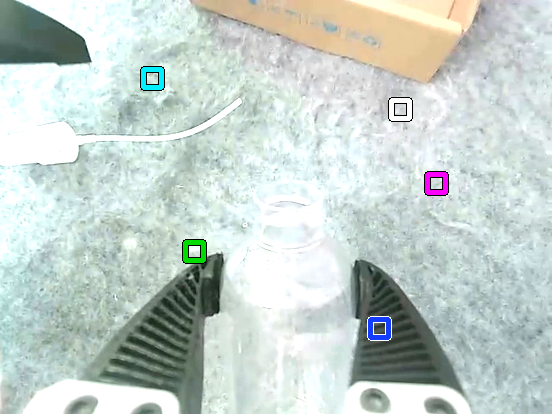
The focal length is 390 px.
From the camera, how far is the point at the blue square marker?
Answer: 10.1 cm.
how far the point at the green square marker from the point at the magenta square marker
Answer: 14.8 cm.
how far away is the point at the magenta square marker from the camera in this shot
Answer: 22.8 cm.
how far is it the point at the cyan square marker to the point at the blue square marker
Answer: 21.3 cm.
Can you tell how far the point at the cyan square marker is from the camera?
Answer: 24.6 cm.
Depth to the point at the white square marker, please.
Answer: 23.5 cm.
